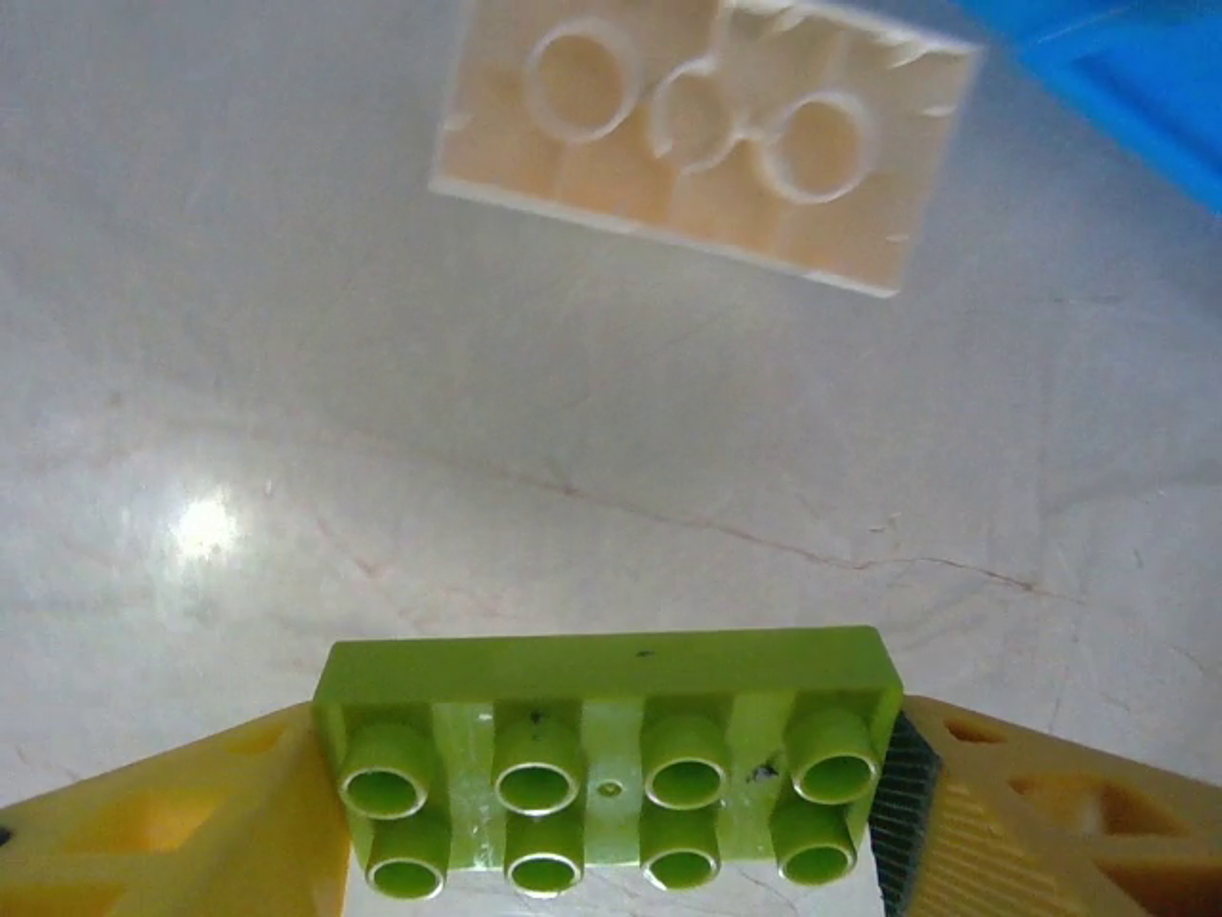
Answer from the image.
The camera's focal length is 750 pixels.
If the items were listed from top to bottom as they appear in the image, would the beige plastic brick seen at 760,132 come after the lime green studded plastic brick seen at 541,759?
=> No
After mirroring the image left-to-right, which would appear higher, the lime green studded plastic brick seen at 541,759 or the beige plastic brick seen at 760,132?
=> The beige plastic brick
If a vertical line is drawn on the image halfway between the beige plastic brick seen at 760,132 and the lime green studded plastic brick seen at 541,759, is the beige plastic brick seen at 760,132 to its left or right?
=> Right
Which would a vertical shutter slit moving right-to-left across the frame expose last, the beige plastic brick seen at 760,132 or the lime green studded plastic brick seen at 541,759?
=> The lime green studded plastic brick
